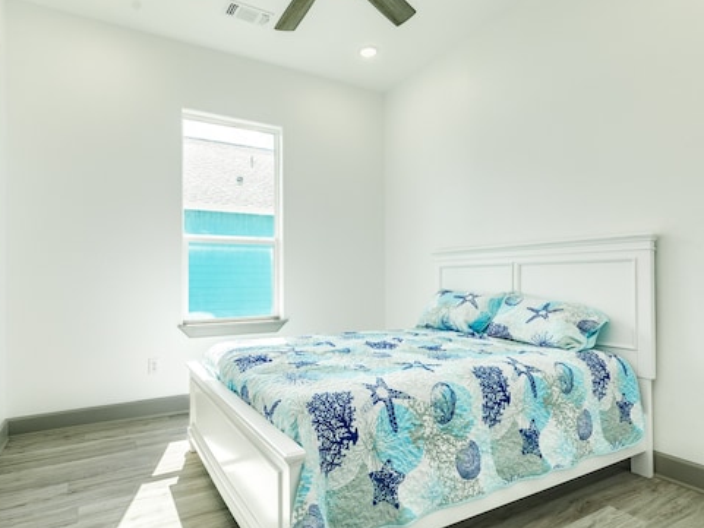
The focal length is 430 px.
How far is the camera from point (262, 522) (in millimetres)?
1433

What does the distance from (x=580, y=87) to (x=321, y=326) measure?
105 inches

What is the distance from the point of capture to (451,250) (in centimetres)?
355

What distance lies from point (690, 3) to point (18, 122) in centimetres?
395

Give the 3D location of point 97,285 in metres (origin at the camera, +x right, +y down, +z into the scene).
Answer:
(-1.84, 0.16, 3.03)

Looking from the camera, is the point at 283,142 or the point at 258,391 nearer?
the point at 258,391

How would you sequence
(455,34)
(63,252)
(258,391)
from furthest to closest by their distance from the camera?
(455,34) > (63,252) > (258,391)

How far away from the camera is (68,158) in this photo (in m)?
2.95

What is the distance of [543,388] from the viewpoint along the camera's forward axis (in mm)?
1927

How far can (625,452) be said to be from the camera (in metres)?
2.24

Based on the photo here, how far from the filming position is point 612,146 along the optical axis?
8.46 feet

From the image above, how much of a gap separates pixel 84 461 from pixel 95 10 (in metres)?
2.98

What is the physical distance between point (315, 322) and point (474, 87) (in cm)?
236

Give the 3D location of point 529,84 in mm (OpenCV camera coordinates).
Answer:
(1200, -1227, 3064)

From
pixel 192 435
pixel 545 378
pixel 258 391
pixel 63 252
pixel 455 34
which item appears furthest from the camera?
pixel 455 34

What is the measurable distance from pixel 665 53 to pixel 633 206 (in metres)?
0.79

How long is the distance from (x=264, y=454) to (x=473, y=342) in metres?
1.51

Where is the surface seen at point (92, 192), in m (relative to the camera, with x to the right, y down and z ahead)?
(-1.86, -0.51, 3.03)

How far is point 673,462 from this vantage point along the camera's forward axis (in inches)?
89.1

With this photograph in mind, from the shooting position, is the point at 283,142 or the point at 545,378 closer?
the point at 545,378

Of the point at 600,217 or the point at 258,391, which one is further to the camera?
the point at 600,217

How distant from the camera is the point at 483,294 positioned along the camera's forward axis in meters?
3.09

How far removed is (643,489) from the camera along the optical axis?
85.8 inches
